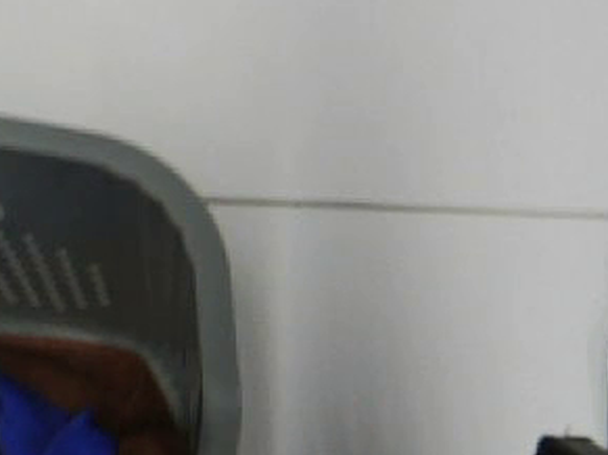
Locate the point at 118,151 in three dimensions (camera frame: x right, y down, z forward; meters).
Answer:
(-0.048, -0.020, 0.265)

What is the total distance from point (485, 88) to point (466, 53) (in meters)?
0.020

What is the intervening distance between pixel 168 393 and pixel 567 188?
21.2 centimetres

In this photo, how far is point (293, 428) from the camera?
0.446 metres

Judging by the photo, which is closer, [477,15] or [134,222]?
[134,222]

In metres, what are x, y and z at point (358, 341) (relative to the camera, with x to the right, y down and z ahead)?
(0.024, 0.051, 0.462)

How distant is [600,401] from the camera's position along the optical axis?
46.4 cm

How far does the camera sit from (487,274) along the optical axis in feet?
1.571

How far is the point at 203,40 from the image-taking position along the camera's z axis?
1.648ft

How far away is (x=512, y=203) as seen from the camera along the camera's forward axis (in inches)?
19.34

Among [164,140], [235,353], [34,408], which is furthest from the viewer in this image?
[164,140]

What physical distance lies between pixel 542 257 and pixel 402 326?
0.238 ft

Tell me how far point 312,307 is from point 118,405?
0.343ft

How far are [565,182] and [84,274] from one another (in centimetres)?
24.3

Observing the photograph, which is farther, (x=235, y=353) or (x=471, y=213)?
(x=471, y=213)

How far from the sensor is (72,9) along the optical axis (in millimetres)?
500

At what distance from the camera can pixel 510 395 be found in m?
0.461

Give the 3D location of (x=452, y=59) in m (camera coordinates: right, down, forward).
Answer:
(0.071, -0.081, 0.513)

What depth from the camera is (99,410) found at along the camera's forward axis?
0.402 m

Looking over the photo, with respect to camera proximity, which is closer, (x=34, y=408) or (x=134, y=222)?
(x=134, y=222)

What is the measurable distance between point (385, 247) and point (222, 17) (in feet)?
0.457

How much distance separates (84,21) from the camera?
0.498 meters

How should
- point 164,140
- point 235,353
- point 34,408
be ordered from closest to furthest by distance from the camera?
point 235,353 → point 34,408 → point 164,140
